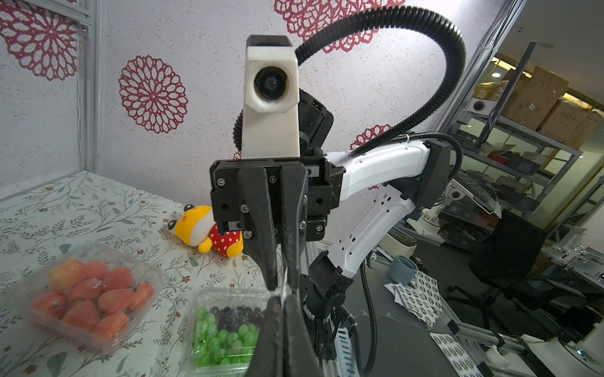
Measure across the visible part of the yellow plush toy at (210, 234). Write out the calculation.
Physical span ~ 17.0 cm
Edge pixels: (183, 214), (238, 255)
Span in pixels = sqrt((238 - 183)**2 + (255 - 214)**2) = 69 px
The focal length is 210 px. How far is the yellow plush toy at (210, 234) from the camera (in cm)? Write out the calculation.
Depth = focal length * physical span / span in pixels = 210 * 17.0 / 69 = 51.7 cm
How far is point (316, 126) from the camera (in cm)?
23.6
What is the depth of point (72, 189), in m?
0.583
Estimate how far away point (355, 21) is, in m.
0.125
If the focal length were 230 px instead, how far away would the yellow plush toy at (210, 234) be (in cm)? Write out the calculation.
Depth = focal length * physical span / span in pixels = 230 * 17.0 / 69 = 56.7 cm
